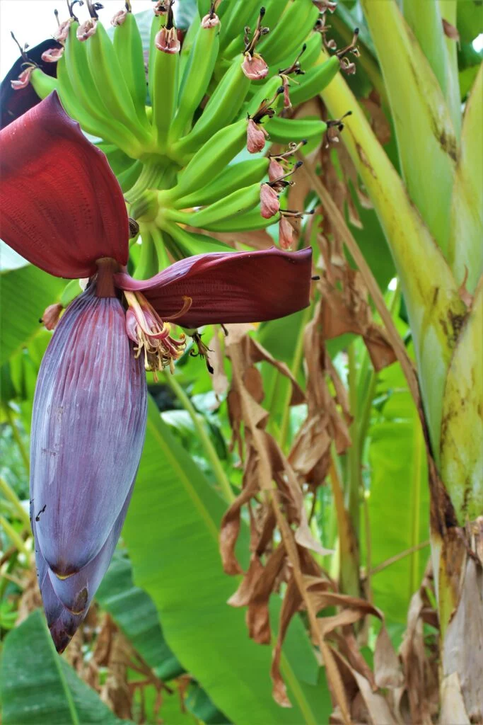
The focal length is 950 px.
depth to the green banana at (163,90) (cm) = 73
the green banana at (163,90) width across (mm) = 21
